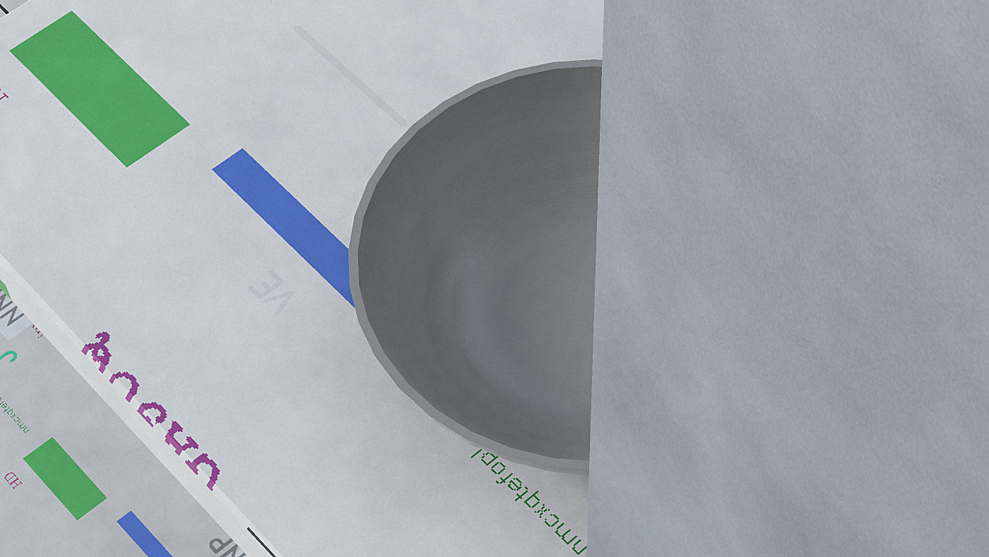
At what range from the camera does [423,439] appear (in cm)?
67.9

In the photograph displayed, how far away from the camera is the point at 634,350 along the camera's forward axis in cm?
50.0

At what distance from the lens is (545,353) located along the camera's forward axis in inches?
27.20

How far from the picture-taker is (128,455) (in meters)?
1.365

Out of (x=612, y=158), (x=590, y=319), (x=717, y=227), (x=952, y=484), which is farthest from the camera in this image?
(x=590, y=319)

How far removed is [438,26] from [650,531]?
10.87 inches

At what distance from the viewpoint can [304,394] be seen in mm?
689

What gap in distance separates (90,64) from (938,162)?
1.612 feet

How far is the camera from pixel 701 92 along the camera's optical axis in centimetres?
39.7

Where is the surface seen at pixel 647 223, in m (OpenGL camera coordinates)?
(0.033, 0.012, -0.454)

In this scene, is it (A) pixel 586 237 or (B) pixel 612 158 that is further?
(A) pixel 586 237

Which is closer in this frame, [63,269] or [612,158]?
[612,158]

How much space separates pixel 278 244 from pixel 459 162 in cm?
6.8

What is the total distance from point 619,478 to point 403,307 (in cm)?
14.8

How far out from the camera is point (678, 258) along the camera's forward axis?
0.447 metres

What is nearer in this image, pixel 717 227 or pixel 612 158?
pixel 717 227

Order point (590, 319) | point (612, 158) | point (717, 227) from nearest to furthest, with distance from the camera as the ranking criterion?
1. point (717, 227)
2. point (612, 158)
3. point (590, 319)

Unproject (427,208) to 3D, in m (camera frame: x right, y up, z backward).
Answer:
(-0.022, 0.023, -0.706)

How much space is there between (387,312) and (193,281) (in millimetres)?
77

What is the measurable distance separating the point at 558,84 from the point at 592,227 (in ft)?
0.163

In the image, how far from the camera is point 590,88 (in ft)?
2.352

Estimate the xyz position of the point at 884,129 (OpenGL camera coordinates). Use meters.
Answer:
(0.063, 0.024, -0.341)

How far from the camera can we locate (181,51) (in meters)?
0.770
